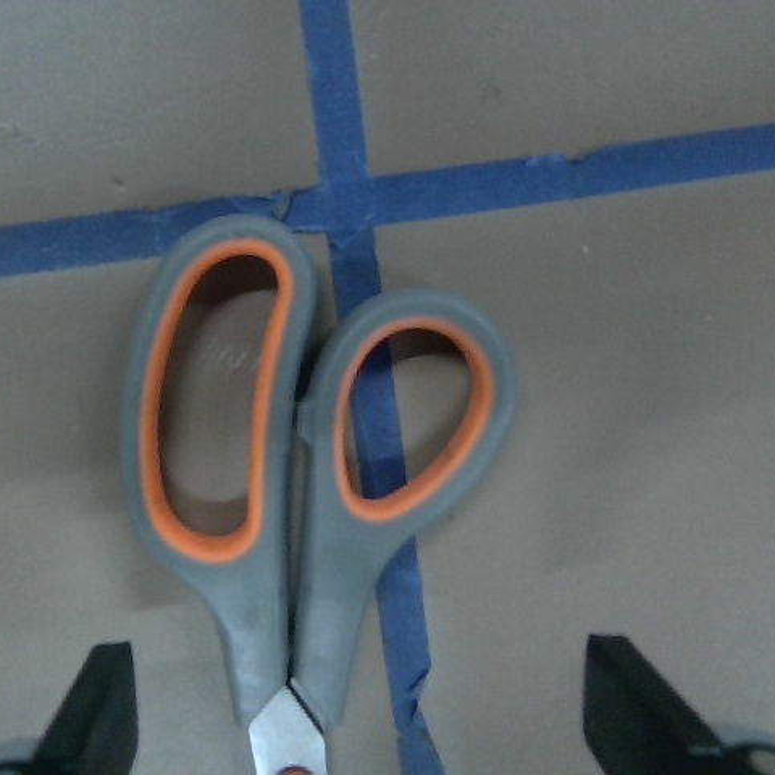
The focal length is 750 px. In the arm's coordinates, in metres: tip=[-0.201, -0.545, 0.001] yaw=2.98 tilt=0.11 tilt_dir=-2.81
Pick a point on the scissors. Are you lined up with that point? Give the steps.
Scissors: at (289, 677)
Where the gripper would land: (353, 657)
Error right in the picture ~ -0.013 m
Error up in the picture ~ -0.004 m
Picture right, in the arm's axes = (cos(yaw), sin(yaw)) = (cos(2.98), sin(2.98)) = (-0.987, 0.161)
Picture up, in the arm's axes = (-sin(yaw), cos(yaw)) = (-0.161, -0.987)
Move = error right * picture right + error up * picture up = -0.013 * (-0.987, 0.161) + (-0.004) * (-0.161, -0.987) = (0.013, 0.002) m
Target = tip + move = (-0.201, -0.545) + (0.013, 0.002) = (-0.188, -0.543) m
Length of the move = sqrt(0.013**2 + 0.002**2) = 0.013 m
Lined up (within 0.02 m)? 0.013 < 0.02, so yes
